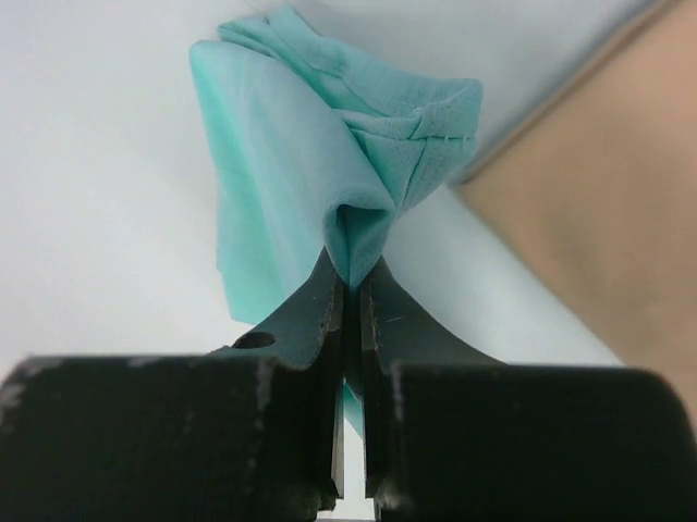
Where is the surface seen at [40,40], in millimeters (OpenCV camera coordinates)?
(-265, -190, 358)

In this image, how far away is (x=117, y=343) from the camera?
15.04 inches

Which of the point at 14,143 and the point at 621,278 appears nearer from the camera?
the point at 621,278

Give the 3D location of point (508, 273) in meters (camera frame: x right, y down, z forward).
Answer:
(0.089, 0.005, 0.244)

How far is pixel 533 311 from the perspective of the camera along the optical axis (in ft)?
0.815

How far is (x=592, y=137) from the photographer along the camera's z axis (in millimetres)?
206

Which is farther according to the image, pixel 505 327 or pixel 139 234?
pixel 139 234

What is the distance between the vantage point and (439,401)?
0.039 metres

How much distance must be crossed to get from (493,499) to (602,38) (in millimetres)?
262

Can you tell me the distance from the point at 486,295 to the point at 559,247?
5.4cm

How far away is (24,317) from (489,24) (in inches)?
19.07

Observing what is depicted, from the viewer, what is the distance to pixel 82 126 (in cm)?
35.8

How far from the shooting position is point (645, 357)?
22.0cm

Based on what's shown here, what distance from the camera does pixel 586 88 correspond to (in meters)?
0.211

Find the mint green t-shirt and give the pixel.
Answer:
[284, 152]

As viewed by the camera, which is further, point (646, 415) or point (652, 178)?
point (652, 178)

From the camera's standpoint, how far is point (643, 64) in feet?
0.644

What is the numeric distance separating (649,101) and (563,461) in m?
0.218
